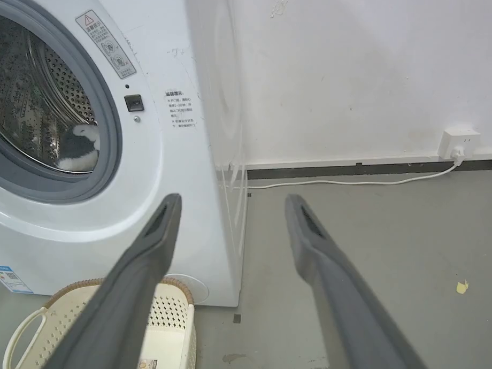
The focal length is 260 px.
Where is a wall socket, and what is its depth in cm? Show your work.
Position in the image: (459, 137)
Edge pixels: (440, 143), (478, 143)
Size in pixels = 478 - 440 = 38 px
True size ≈ 11.2 cm
Depth = focal length * true size / size in pixels = 260 * 11.2 / 38 = 76.6 cm
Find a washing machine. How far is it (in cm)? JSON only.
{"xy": [64, 110], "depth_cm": 63.5}
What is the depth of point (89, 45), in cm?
31.6
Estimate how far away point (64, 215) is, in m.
0.496
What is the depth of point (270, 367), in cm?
49.0
